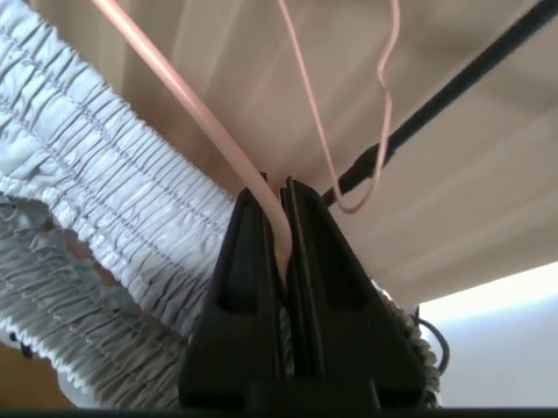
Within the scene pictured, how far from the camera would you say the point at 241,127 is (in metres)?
0.89

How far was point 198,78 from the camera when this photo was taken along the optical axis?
2.547 feet

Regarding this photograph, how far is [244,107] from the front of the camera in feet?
2.73

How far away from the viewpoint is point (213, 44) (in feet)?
2.25

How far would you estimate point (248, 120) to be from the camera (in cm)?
86.4

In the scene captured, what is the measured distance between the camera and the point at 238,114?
33.60 inches
